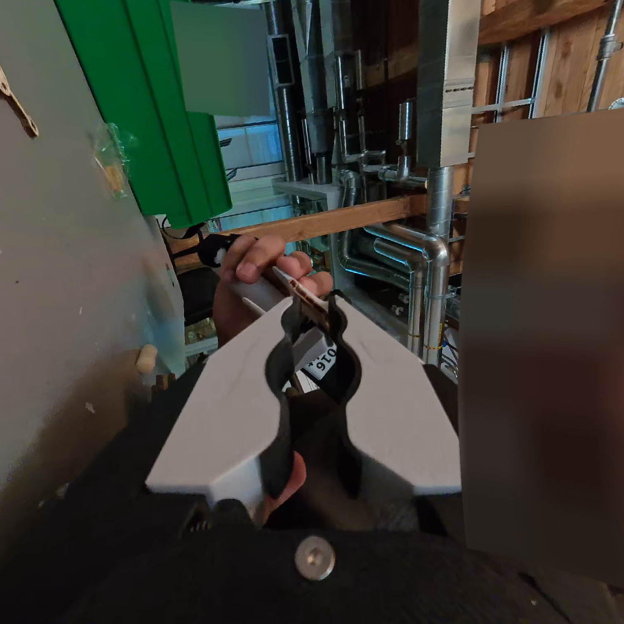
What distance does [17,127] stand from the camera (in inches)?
5.60

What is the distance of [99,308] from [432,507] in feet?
0.570

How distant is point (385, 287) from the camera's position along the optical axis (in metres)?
4.581

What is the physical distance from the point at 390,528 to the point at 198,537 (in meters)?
0.032

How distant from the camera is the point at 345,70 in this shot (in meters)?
4.306

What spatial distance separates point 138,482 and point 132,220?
1.061 feet

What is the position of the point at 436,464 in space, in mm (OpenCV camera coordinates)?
(26, 32, 65)

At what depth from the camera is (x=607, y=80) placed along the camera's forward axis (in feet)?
7.147

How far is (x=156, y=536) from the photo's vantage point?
5.4 cm

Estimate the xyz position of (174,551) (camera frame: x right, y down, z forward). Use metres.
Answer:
(-0.021, 0.037, 0.049)

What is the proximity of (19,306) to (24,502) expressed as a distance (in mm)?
57

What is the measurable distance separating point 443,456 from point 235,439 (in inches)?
1.76

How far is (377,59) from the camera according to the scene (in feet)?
13.481

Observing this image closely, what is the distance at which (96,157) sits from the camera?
0.845 ft

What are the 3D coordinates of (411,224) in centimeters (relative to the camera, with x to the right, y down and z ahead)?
(108.4, -90.6, 357.9)

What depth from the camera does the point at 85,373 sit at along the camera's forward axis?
132 mm

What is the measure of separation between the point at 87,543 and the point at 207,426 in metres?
0.028

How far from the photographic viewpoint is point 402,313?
382.2 cm
